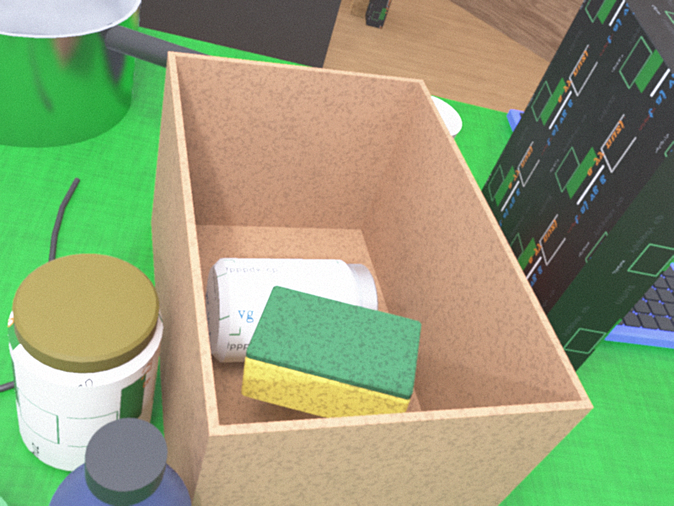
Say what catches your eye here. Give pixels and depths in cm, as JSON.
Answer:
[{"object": "jar", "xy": [82, 352], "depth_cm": 35.6}, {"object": "sponge", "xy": [330, 357], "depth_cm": 41.1}]

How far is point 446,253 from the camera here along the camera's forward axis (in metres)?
0.502

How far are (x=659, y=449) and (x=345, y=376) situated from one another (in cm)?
33.0

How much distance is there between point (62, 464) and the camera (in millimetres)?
425

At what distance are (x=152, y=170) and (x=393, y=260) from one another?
0.246 meters

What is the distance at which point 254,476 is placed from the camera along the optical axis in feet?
1.084

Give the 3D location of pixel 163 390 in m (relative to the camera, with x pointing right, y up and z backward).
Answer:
(-0.122, -0.096, -0.481)

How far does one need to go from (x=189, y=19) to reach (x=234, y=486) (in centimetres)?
188.9

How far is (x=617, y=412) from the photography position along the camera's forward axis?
590mm

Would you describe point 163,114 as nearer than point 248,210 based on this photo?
Yes

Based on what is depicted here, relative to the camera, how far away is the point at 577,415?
0.362 meters

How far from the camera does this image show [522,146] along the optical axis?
2.025 feet

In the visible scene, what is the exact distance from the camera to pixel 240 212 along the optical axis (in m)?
0.611

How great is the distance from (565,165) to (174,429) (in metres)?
0.347

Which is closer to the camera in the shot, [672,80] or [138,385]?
[138,385]

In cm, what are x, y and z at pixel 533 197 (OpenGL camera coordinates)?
(16.5, 4.6, -57.7)

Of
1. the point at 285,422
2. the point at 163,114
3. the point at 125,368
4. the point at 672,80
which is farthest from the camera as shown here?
the point at 163,114

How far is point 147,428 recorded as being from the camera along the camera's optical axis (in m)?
0.269
